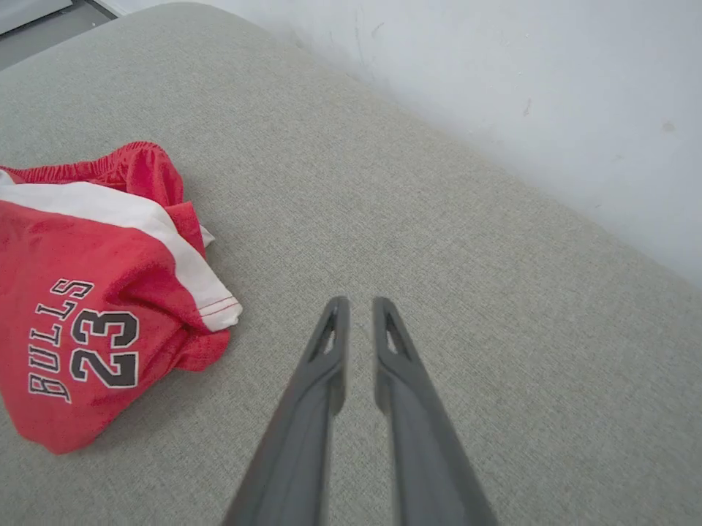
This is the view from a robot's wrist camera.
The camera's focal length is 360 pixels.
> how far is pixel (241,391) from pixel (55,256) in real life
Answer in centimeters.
12.8 cm
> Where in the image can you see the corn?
Corn not found
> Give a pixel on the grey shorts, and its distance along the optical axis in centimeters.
No grey shorts in this image
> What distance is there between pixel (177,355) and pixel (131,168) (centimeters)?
14.9 cm
